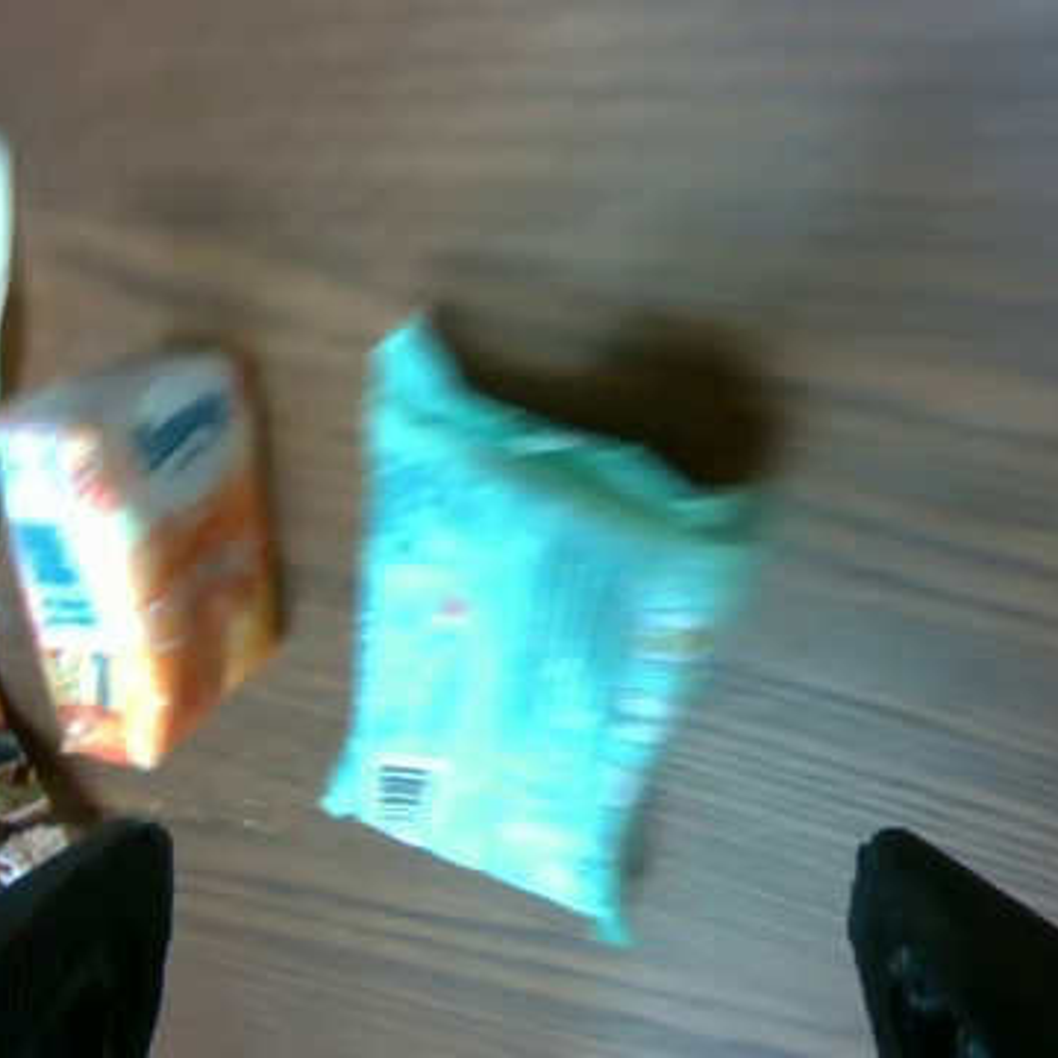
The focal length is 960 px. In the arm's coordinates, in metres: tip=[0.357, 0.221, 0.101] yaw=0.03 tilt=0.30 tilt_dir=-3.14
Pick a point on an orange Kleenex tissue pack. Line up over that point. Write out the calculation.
Orange Kleenex tissue pack: pixel (136, 527)
Spot straight below the gripper: (654, 559)
Error right in the picture ~ -0.093 m
Error up in the picture ~ -0.001 m
Picture right, in the arm's axes = (cos(yaw), sin(yaw)) = (cos(0.03), sin(0.03)) = (1.000, 0.030)
Picture up, in the arm's axes = (-sin(yaw), cos(yaw)) = (-0.030, 1.000)
Move = error right * picture right + error up * picture up = -0.093 * (1.000, 0.030) + (-0.001) * (-0.030, 1.000) = (-0.093, -0.004) m
Goal = tip + move = (0.357, 0.221) + (-0.093, -0.004) = (0.264, 0.217) m
Length of the move = sqrt((-0.093)**2 + (-0.004)**2) = 0.093 m
Lined up before moving (within 0.02 m)? 0.093 >= 0.02, so no
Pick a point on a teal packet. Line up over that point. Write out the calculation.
Teal packet: pixel (556, 559)
Spot straight below the gripper: (654, 559)
Error right in the picture ~ -0.017 m
Error up in the picture ~ -0.003 m
Picture right, in the arm's axes = (cos(yaw), sin(yaw)) = (cos(0.03), sin(0.03)) = (1.000, 0.030)
Picture up, in the arm's axes = (-sin(yaw), cos(yaw)) = (-0.030, 1.000)
Move = error right * picture right + error up * picture up = -0.017 * (1.000, 0.030) + (-0.003) * (-0.030, 1.000) = (-0.017, -0.004) m
Goal = tip + move = (0.357, 0.221) + (-0.017, -0.004) = (0.340, 0.217) m
Length of the move = sqrt((-0.017)**2 + (-0.004)**2) = 0.017 m
Lined up before moving (within 0.02 m)? 0.017 < 0.02, so yes
